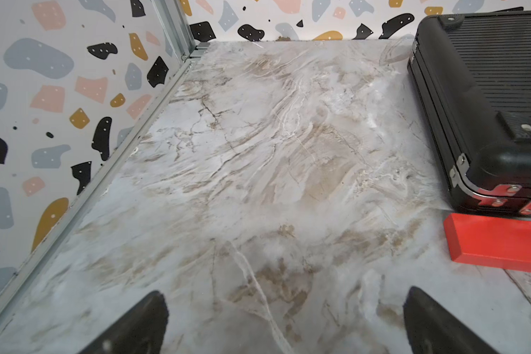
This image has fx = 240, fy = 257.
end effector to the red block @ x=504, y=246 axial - 5 cm
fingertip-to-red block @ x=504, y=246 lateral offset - 14 cm right
